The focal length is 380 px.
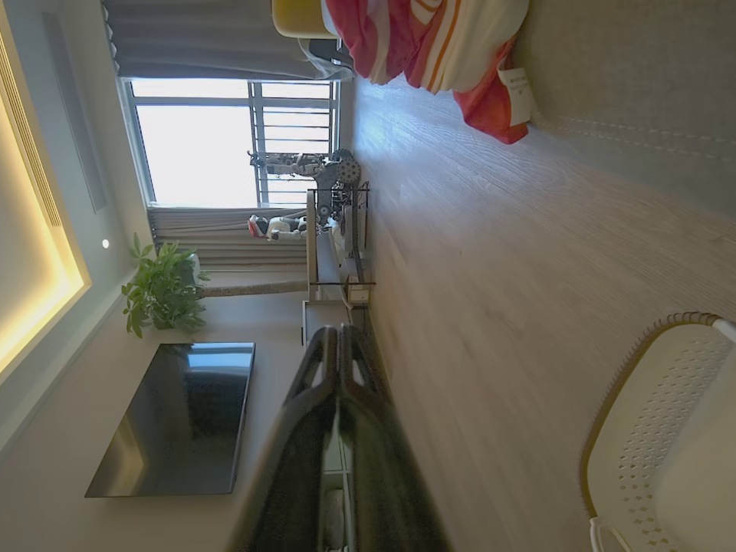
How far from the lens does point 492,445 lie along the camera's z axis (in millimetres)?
1014

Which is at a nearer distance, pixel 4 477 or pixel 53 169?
pixel 4 477

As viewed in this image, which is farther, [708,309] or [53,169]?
[53,169]

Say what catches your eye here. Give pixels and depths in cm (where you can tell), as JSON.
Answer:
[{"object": "bright window", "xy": [198, 145]}, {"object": "leafy plant", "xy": [162, 291], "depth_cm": 345.8}, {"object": "dark TV", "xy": [182, 414], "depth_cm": 238.8}]

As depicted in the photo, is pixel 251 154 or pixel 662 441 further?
pixel 251 154

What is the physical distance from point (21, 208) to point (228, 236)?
1.713 m

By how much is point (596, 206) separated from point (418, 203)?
1023mm

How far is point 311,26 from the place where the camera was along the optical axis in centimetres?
250.6

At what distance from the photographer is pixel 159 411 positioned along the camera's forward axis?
243.2 cm

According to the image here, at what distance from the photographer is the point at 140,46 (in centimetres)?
337.8

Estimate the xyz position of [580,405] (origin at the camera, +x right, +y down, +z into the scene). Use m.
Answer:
(0.363, 0.224, 0.681)

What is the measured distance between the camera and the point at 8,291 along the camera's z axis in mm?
2618

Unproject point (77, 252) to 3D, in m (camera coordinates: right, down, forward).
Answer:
(-2.612, -0.209, 3.171)

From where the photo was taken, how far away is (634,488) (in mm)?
439

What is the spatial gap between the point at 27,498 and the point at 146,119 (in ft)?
11.618

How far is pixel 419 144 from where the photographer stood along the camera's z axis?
1578 millimetres

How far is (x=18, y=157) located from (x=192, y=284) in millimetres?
1720

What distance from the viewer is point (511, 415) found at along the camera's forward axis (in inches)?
36.00
